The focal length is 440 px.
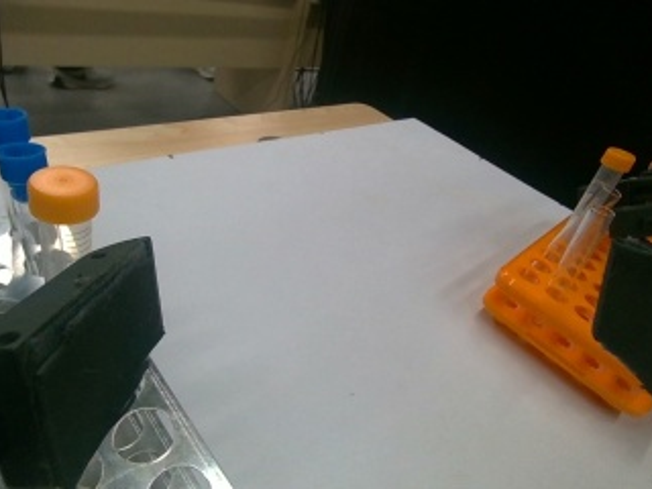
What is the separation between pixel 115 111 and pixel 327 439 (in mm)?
1988

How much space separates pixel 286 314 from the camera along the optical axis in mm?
301

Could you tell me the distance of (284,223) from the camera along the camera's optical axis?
38.3 cm

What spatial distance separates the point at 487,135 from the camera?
1241 millimetres

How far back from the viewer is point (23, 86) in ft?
6.113

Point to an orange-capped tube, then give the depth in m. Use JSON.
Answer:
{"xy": [62, 210], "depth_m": 0.145}

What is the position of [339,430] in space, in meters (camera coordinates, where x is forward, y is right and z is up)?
(0.243, 0.007, -0.103)

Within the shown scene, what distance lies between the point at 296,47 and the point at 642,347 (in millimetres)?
1900

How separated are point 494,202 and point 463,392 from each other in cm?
28.9

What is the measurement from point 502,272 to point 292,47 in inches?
67.08

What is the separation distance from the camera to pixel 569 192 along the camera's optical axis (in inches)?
43.05

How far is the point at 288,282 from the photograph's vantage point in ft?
1.071

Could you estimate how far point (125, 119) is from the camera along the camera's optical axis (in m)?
1.848

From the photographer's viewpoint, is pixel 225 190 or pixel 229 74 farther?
pixel 229 74

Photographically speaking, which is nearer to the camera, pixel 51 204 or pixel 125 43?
pixel 51 204

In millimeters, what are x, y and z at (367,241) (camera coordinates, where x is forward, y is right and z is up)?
(393, 37, 3)

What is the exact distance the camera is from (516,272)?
32.2 cm

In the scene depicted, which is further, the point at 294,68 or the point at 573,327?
the point at 294,68
